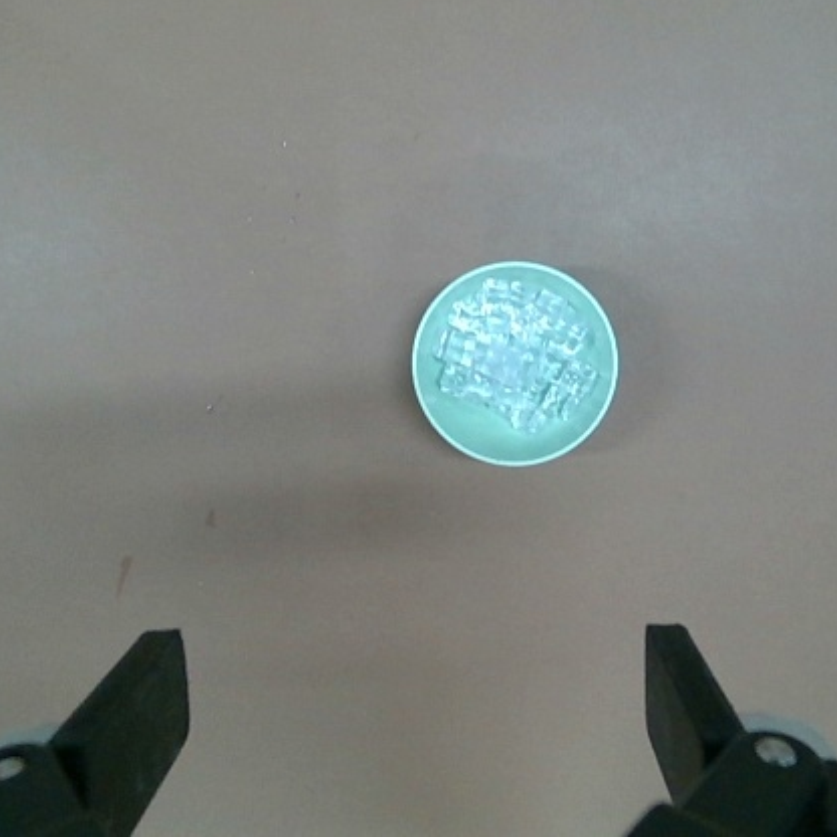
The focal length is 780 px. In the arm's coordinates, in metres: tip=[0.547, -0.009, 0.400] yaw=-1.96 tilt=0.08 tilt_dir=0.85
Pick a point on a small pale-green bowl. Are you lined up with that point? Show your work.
Small pale-green bowl: pixel (473, 429)
Where the gripper would land: (490, 394)
Error right in the image ≈ -0.011 m
Error up in the image ≈ -0.024 m
Image right, in the arm's axes = (cos(yaw), sin(yaw)) = (cos(-1.96), sin(-1.96)) = (-0.379, -0.925)
Image up, in the arm's axes = (-sin(yaw), cos(yaw)) = (0.925, -0.379)
Move = error right × image right + error up × image up = -0.011 × (-0.379, -0.925) + (-0.024) × (0.925, -0.379) = (-0.018, 0.019) m
New position = tip + move = (0.547, -0.009) + (-0.018, 0.019) = (0.529, 0.010) m
Distance to move = √((-0.018)² + 0.019²) = 0.026 m
Lined up (within 0.02 m)? 0.026 ≥ 0.02, so no
